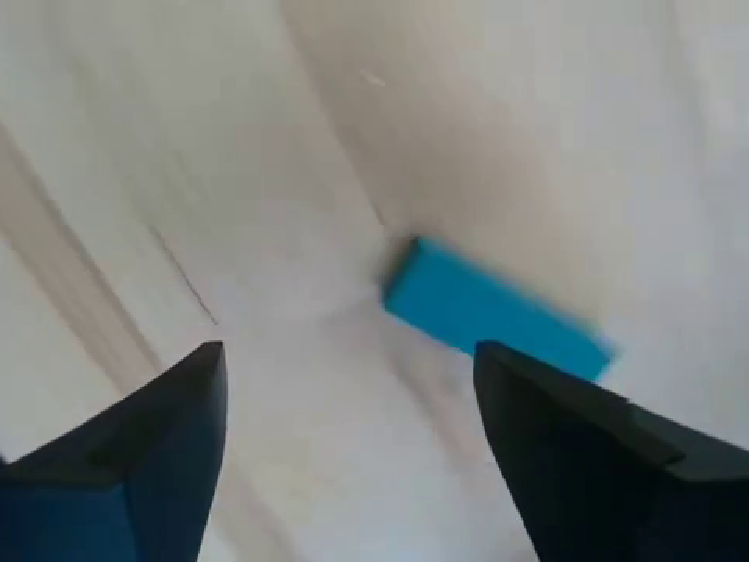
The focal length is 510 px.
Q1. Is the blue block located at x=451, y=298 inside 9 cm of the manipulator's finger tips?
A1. yes

